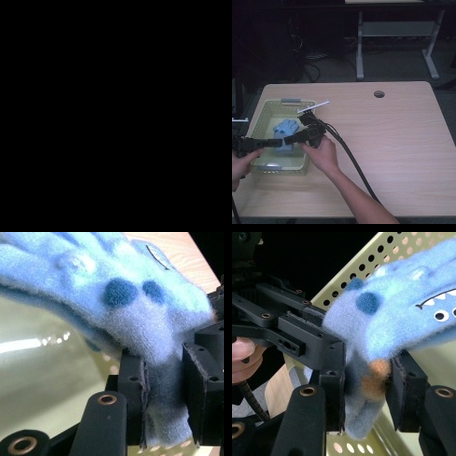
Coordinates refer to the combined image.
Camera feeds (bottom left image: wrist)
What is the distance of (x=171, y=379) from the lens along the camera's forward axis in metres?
0.086

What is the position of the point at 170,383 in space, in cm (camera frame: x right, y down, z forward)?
(2.2, 1.5, 8.5)

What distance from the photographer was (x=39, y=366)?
0.685 feet

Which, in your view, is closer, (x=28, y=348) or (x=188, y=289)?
(x=188, y=289)

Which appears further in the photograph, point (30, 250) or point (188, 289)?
point (188, 289)

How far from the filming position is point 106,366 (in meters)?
0.230

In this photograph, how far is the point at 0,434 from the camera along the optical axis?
171 millimetres

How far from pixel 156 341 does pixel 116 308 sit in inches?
0.74

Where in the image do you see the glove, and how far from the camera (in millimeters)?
(76, 278), 86 millimeters

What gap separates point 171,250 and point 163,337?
469 millimetres

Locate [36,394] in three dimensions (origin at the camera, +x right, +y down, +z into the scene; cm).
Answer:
(-6.0, 4.1, 19.7)

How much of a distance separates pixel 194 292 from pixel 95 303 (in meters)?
0.058

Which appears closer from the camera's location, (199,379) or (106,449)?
(106,449)

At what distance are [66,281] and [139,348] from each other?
35 millimetres

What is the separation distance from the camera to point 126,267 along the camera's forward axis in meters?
0.096

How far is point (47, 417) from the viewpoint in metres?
0.194

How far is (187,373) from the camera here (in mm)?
84

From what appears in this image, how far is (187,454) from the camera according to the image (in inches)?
5.95
